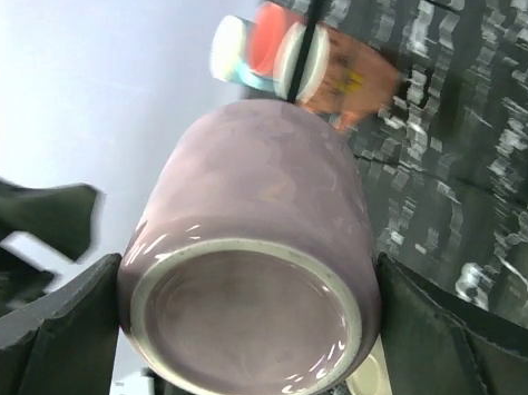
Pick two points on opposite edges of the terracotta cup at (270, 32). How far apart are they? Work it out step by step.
True size ≈ 7.6 cm
Edges: (251, 67), (284, 8)
Size in the image = √((284 − 251)² + (67 − 8)²) = 68 px
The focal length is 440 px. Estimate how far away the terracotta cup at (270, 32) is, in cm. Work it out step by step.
Distance from the camera = focal length × true size / size in the image = 440 × 7.6 / 68 = 49.2 cm
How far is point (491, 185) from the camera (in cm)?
34.2
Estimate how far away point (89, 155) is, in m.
0.739
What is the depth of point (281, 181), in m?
0.127
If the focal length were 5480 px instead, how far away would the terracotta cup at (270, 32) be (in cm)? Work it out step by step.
Distance from the camera = focal length × true size / size in the image = 5480 × 7.6 / 68 = 612.5 cm
